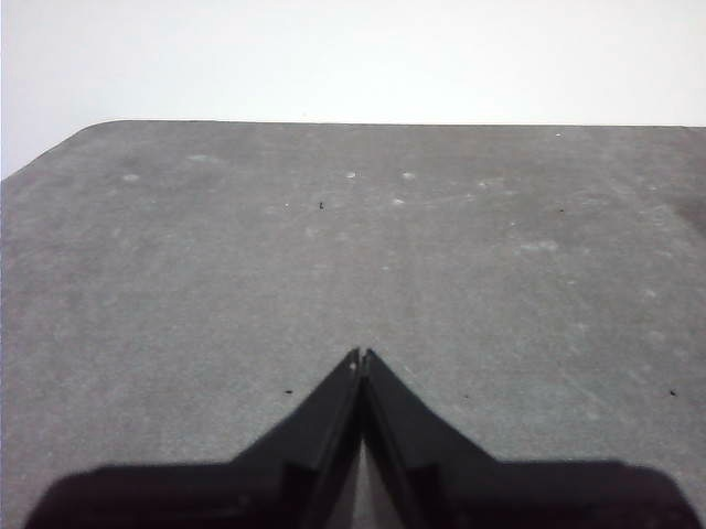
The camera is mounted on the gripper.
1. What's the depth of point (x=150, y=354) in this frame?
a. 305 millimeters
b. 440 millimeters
a. 305 millimeters
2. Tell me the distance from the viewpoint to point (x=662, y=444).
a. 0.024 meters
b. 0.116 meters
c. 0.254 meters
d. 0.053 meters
c. 0.254 meters
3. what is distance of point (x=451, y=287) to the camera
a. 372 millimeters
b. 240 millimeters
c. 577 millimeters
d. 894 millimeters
a. 372 millimeters
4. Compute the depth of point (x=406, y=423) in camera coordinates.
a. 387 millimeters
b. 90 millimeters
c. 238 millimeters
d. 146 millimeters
b. 90 millimeters
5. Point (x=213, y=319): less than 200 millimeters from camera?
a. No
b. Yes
a. No
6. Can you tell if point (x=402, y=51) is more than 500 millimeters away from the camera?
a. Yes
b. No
a. Yes
